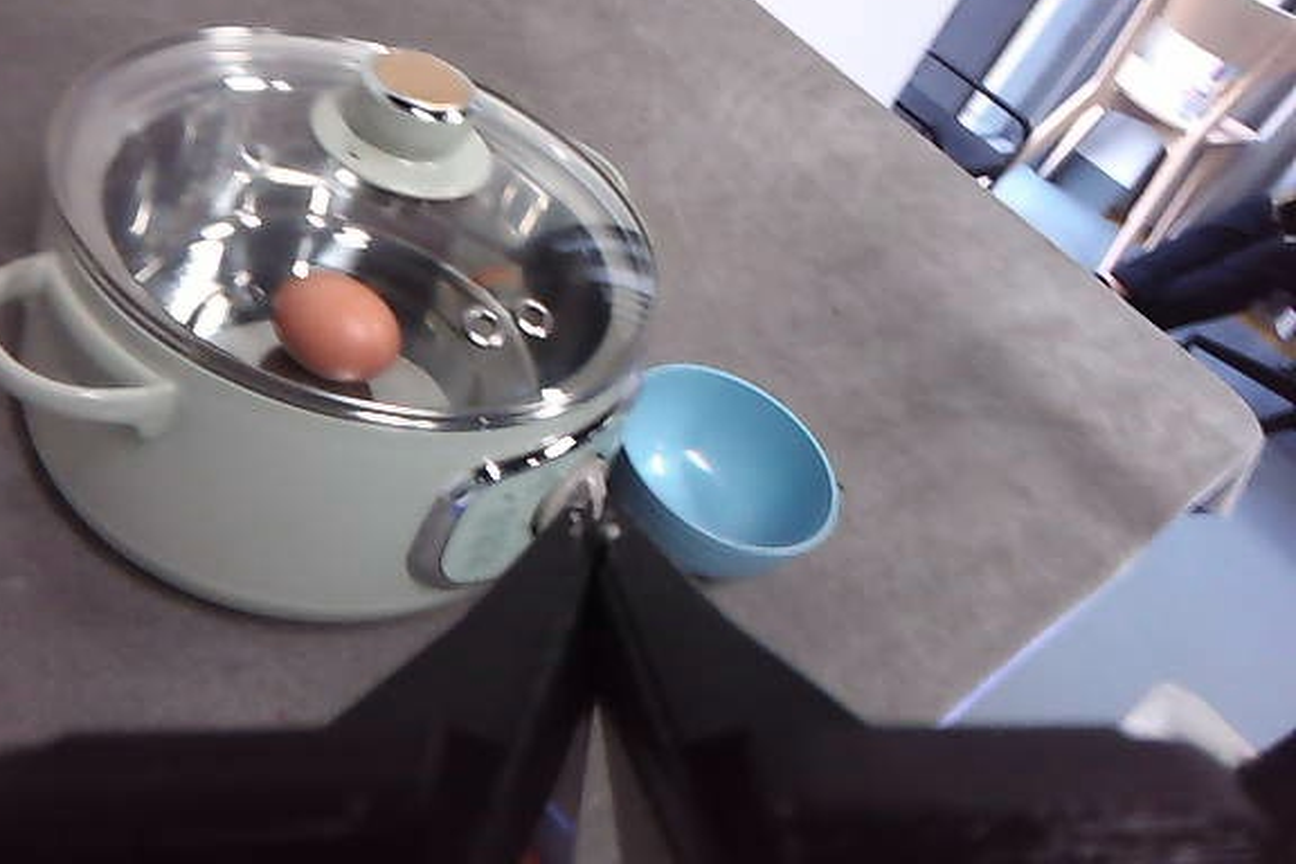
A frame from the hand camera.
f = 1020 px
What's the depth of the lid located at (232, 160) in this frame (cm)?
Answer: The depth is 44.8 cm.
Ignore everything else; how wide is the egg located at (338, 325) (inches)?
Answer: I'd estimate 2.2 in.
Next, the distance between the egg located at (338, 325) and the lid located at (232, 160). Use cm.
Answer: Roughly 9.0 cm in a straight line.
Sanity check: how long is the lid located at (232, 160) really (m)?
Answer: My estimate is 0.239 m.
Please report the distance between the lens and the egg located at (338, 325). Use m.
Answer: 0.428 m, roughly.
